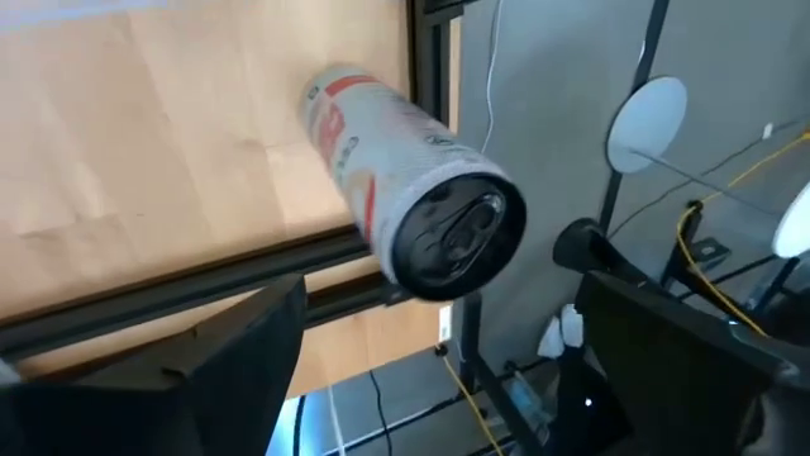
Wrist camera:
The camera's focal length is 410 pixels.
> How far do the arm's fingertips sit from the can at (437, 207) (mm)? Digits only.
42
